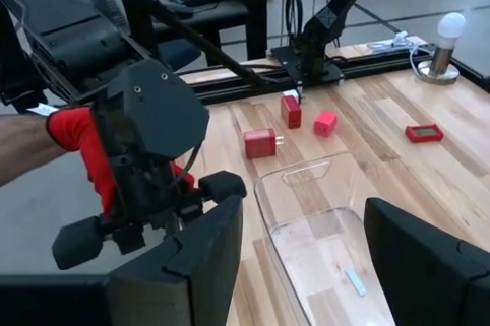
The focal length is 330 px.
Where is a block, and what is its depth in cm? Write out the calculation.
Position in the image: (326, 120)
Edges: (321, 135), (329, 111)
Apparent size = sqrt((329 - 321)^2 + (135 - 111)^2) = 25 px
Physical size ≈ 5.1 cm
Distance = focal length * physical size / apparent size = 330 * 5.1 / 25 = 67.3 cm
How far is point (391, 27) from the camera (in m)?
3.366
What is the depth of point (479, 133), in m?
0.657
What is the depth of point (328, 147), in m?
0.635
